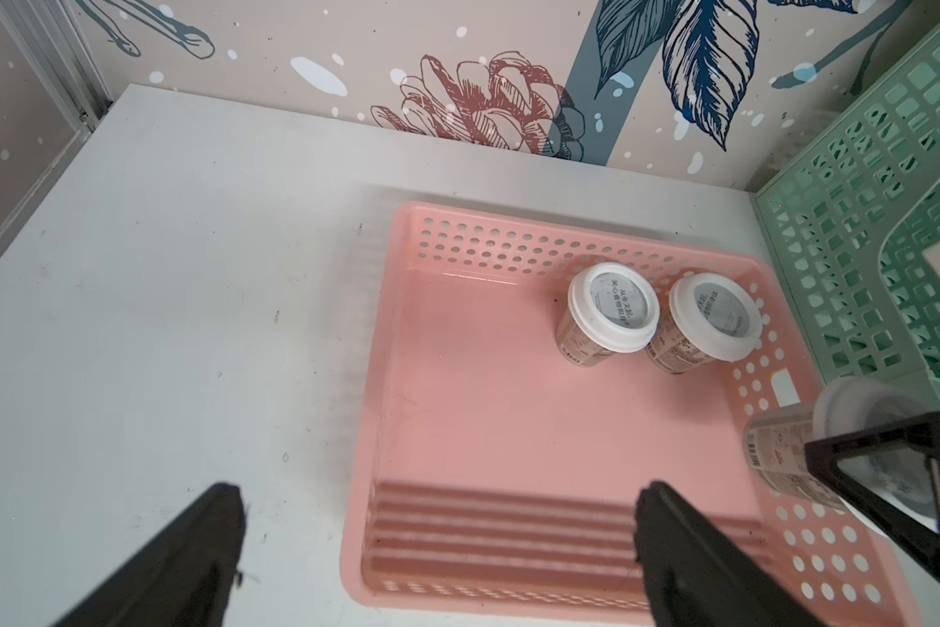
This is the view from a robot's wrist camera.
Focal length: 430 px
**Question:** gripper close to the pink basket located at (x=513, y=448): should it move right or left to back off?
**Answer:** left

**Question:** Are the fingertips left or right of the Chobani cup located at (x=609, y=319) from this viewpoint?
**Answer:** left

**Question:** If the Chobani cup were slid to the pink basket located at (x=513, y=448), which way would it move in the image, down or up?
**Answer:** down

